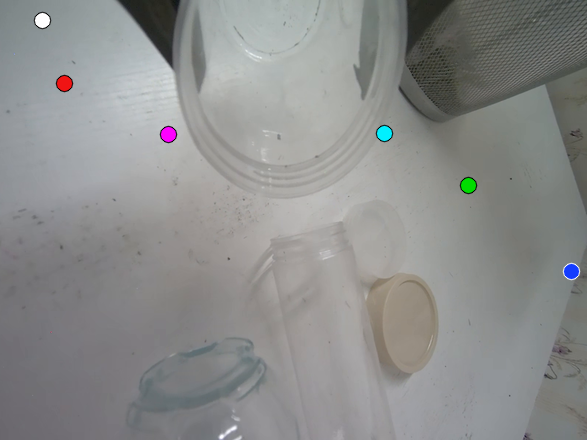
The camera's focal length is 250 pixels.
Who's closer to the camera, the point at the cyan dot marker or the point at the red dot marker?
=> point at the red dot marker
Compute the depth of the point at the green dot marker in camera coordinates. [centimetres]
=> 35.5
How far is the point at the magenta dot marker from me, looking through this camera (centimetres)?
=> 15.2
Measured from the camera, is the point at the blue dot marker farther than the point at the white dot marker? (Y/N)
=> Y
